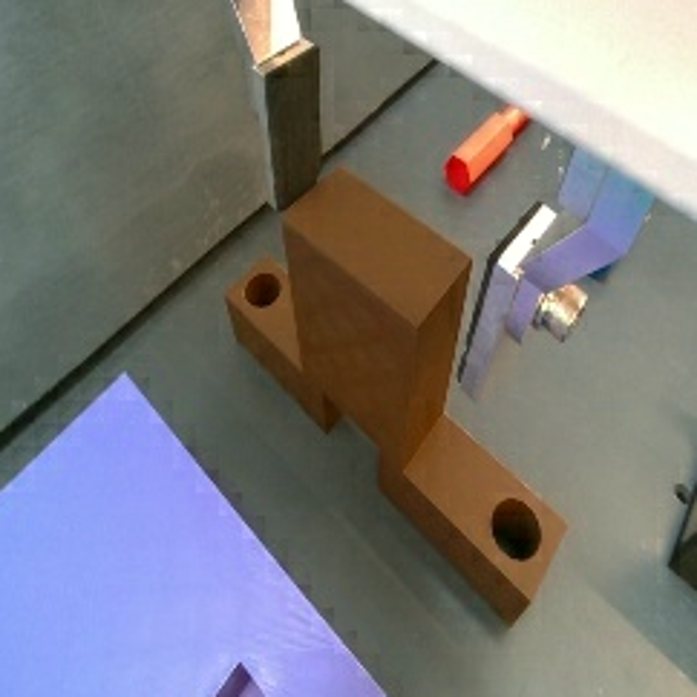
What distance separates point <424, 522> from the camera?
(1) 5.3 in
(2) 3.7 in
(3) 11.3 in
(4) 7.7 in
(4) 7.7 in
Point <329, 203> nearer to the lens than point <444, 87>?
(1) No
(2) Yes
(2) Yes
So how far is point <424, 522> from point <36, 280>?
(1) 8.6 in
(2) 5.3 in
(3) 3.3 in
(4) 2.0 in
(1) 8.6 in
